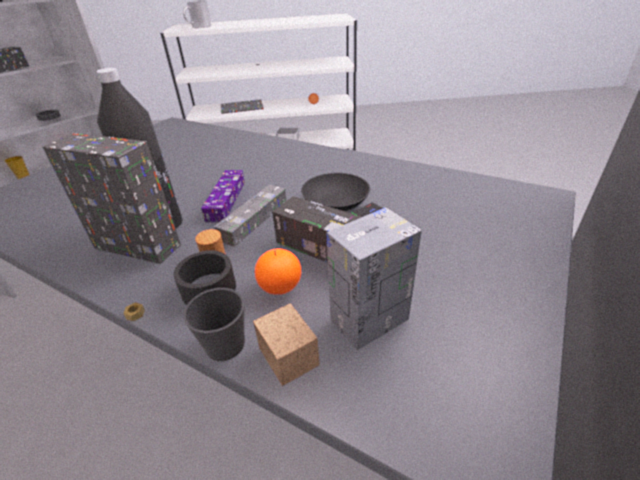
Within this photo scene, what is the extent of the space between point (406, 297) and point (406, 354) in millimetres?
78

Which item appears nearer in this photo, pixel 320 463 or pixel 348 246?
pixel 348 246

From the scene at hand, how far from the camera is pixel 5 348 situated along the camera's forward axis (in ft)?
4.385

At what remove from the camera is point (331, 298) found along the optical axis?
0.540 metres

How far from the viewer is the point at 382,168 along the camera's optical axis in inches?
38.46

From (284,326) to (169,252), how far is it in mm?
342

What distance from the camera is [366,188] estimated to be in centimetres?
83.3

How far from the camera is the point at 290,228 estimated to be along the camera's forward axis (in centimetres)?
69.0

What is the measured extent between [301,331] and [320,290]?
0.486 ft

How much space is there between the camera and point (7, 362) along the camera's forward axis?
1.288 meters

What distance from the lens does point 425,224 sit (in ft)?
2.515

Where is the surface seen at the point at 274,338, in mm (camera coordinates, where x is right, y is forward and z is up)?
(-58, 479, -126)

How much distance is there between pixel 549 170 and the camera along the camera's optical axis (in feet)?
7.255

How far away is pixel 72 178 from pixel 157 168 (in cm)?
13.8

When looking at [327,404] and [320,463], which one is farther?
[320,463]

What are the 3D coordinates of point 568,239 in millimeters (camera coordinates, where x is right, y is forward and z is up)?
(467, 706, 1)

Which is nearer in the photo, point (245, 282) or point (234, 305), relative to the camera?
point (234, 305)

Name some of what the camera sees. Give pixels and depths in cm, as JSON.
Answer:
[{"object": "box", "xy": [223, 196], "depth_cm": 82.4}]
